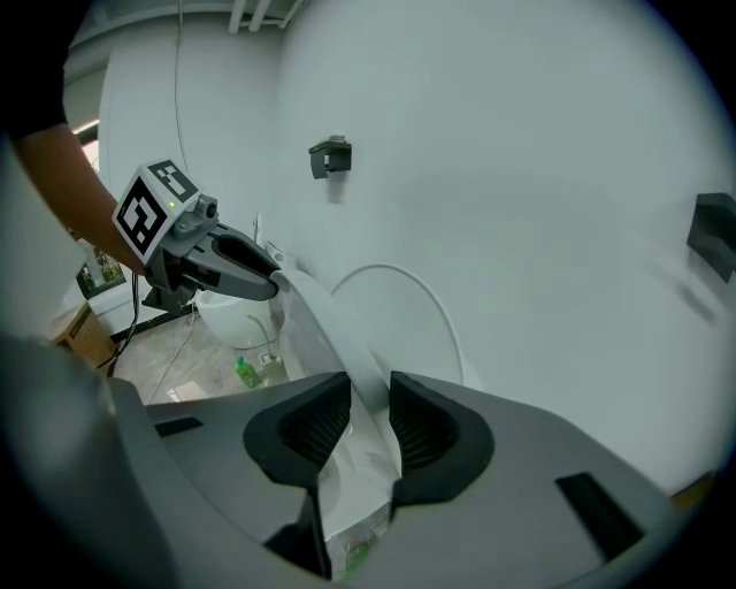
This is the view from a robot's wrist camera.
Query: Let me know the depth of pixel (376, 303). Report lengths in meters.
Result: 0.259 m
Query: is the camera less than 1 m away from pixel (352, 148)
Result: yes
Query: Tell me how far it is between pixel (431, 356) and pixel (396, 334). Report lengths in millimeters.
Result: 59 mm
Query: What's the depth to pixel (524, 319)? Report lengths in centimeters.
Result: 32.8 cm
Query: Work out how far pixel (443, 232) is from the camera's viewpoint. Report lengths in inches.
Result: 16.8 in
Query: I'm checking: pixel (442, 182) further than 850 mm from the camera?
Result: no
